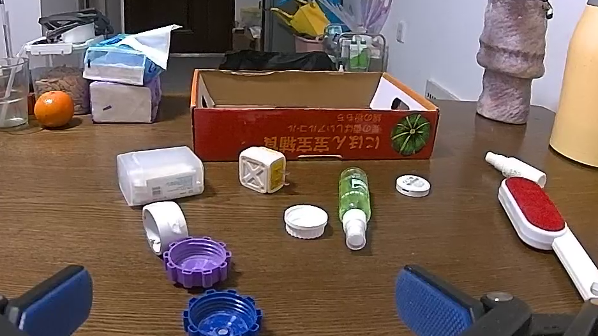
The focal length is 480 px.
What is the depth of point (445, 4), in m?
1.61
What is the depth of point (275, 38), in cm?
332.4
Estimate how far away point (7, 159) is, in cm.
59.7
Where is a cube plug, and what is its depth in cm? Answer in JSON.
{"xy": [262, 168], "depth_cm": 51.4}
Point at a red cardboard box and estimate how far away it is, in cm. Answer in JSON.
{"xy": [315, 125], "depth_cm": 59.2}
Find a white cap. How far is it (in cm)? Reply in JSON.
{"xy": [306, 221], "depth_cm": 44.3}
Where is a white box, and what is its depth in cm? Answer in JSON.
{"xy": [160, 175], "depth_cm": 48.5}
